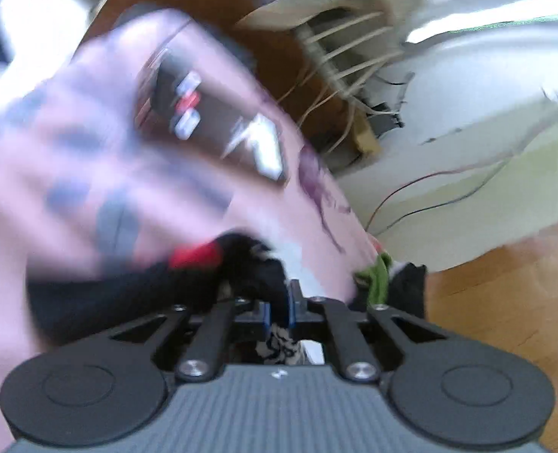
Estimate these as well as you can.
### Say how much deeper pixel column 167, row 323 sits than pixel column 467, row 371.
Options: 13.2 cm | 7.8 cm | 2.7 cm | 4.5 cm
2.7 cm

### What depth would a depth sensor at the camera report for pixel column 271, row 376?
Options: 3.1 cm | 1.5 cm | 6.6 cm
6.6 cm

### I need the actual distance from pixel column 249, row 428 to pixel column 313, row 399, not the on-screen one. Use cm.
1.7 cm

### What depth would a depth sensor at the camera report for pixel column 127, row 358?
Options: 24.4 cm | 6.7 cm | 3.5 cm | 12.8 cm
6.7 cm

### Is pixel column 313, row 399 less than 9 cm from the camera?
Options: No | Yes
Yes

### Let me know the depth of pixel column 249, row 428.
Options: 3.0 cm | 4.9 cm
4.9 cm

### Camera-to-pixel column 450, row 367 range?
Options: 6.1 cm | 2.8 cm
6.1 cm

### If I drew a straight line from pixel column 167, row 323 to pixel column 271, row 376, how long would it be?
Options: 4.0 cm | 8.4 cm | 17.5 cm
4.0 cm

